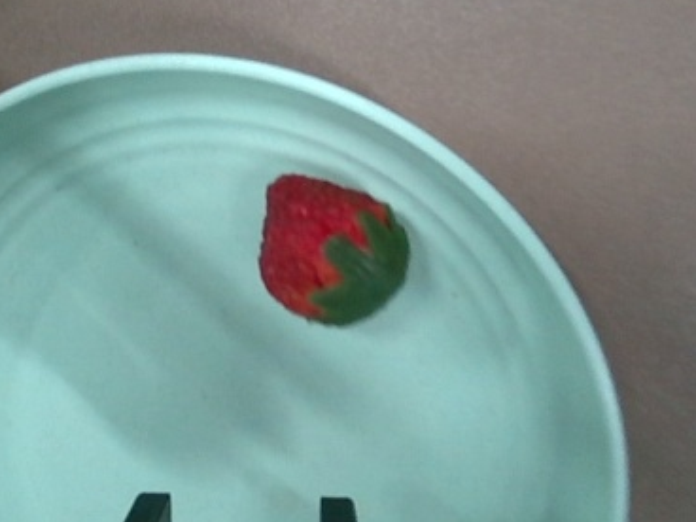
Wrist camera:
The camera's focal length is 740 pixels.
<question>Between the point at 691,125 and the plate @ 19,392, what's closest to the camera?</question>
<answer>The point at 691,125</answer>
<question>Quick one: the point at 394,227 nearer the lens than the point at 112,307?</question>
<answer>Yes</answer>
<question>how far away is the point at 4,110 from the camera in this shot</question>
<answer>16.0cm</answer>
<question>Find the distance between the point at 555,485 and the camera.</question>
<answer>17.3cm</answer>
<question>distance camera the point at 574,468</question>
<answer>16.8cm</answer>
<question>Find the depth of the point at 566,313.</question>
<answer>15.2cm</answer>
